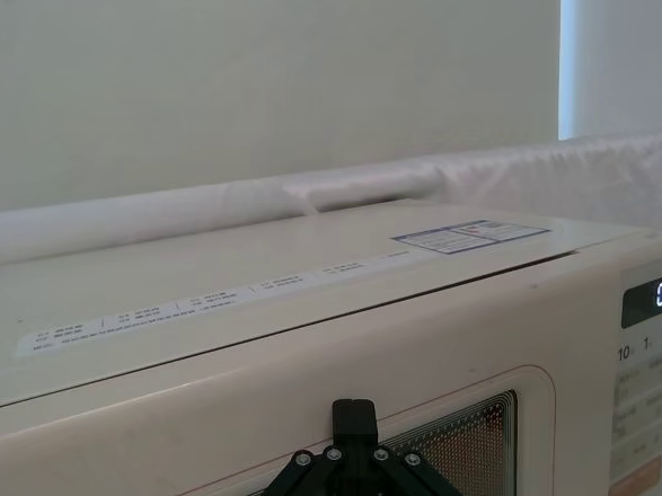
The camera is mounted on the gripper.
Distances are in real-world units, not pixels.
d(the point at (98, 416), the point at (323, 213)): 35.9 cm
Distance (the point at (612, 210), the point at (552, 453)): 60.0 cm
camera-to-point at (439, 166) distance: 55.2 cm
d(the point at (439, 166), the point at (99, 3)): 41.4 cm
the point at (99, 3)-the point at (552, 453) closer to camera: the point at (552, 453)
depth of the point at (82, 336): 18.9 cm
